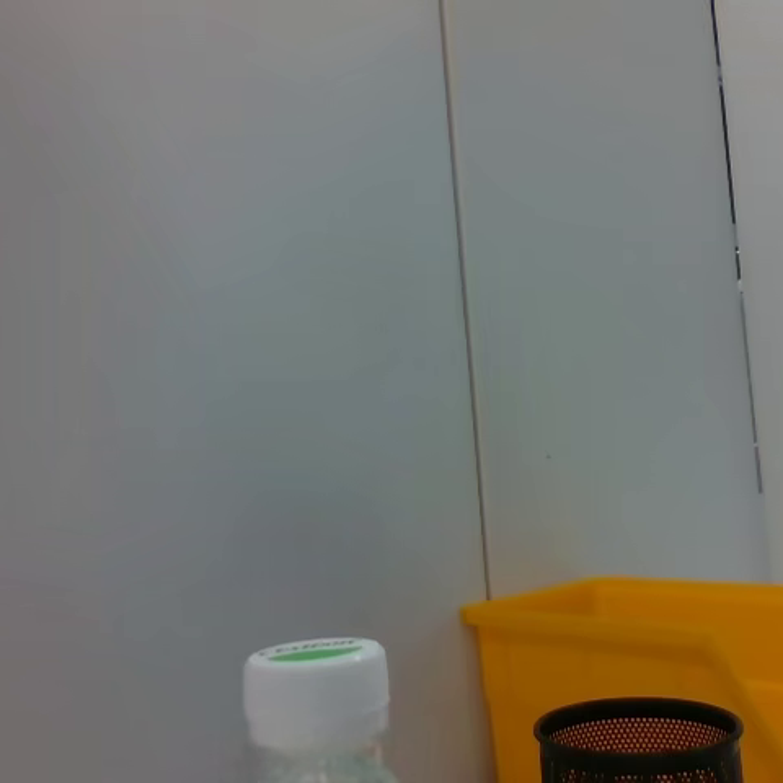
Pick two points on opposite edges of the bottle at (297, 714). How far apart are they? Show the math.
Actual span ≈ 2.8 cm
Edges: (247, 718), (387, 708)
Apparent span = √((387 − 247)² + (718 − 708)²) = 140 px
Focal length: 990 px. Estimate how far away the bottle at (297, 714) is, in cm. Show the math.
Distance from the camera = focal length × actual span ÷ apparent span = 990 × 2.8 ÷ 140 = 19.8 cm
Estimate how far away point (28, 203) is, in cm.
46.3
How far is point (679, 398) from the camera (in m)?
0.87
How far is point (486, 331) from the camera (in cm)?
68.8
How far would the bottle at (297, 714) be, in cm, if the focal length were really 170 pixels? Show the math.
Distance from the camera = focal length × actual span ÷ apparent span = 170 × 2.8 ÷ 140 = 3.4 cm
